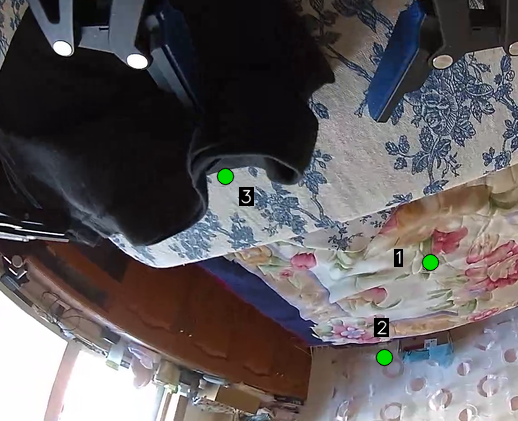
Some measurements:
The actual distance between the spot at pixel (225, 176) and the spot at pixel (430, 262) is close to sixty-one centimetres.
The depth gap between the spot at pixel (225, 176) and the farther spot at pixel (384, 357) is one hundred twenty-eight centimetres.
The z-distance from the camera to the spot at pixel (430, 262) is fifty-eight centimetres.
